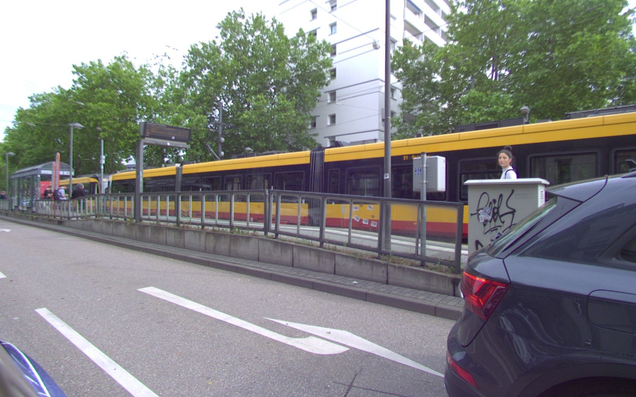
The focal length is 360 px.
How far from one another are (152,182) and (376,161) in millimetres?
17205

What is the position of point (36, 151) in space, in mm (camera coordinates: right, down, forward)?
(-44304, -7247, 56163)

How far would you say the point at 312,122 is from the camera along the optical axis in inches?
1817

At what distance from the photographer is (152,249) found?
9.45 m

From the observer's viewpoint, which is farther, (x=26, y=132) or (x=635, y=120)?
(x=26, y=132)

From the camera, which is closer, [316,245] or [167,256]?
[316,245]

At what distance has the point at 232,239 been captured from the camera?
7.85 metres

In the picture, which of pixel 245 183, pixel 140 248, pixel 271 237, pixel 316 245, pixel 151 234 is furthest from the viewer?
pixel 245 183

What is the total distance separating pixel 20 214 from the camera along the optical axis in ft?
76.5

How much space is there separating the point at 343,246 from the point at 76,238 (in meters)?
12.0

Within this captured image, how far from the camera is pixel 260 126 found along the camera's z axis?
35421mm

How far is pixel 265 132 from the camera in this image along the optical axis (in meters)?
36.7

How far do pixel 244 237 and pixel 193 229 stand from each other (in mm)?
2235

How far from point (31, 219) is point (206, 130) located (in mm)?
20093

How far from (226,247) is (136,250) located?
363cm

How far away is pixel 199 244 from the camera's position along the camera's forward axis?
8.69 meters

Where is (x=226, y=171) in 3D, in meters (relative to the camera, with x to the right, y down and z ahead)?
(-4.74, -1.37, 18.48)

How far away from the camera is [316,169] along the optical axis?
1419 cm

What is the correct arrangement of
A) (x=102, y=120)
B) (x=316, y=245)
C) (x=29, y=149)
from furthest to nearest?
(x=29, y=149) > (x=102, y=120) > (x=316, y=245)

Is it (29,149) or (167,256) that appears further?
(29,149)

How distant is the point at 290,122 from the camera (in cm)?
3367

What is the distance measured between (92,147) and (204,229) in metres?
44.3

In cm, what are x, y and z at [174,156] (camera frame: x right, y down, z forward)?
(-1488, -424, 3710)
